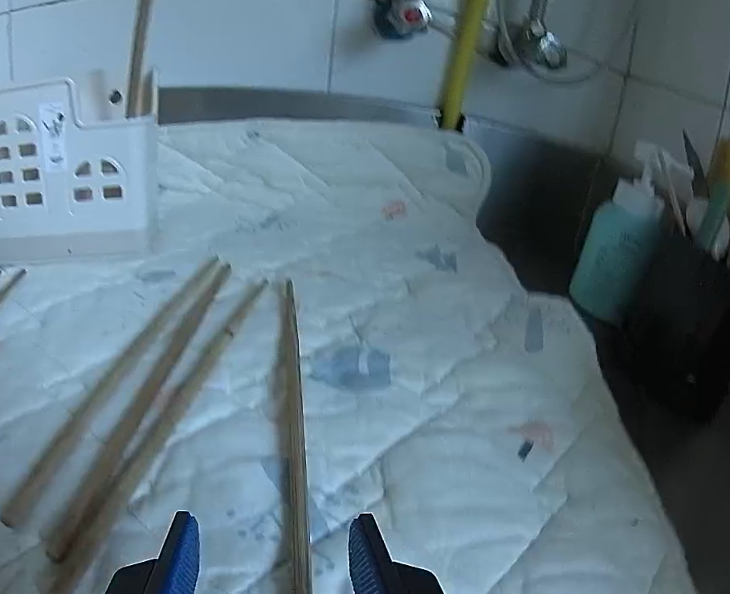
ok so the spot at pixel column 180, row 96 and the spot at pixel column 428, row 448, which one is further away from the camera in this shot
the spot at pixel column 180, row 96
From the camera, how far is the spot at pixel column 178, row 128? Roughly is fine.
approx. 435 mm
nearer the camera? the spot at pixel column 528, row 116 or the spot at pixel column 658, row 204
the spot at pixel column 658, row 204
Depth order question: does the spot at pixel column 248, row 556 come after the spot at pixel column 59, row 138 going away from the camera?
nope
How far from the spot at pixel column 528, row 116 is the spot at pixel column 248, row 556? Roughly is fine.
approx. 508 mm
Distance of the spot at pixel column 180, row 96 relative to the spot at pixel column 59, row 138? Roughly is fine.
approx. 178 mm
